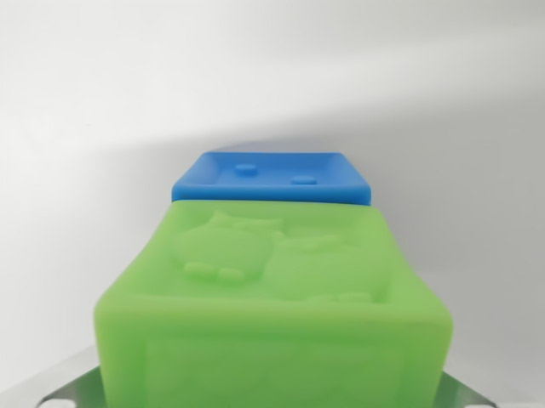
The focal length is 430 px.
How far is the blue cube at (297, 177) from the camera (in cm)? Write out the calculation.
Actual span ≈ 5.1 cm
Edge pixels: (184, 174), (363, 179)
Span in the image = √((363 - 184)² + (179 - 174)²) = 179 px
Depth = focal length · actual span / span in the image = 430 · 5.1 / 179 = 12.3 cm
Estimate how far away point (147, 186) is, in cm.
16.2
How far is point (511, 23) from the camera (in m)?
0.14
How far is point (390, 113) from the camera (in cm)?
15.4
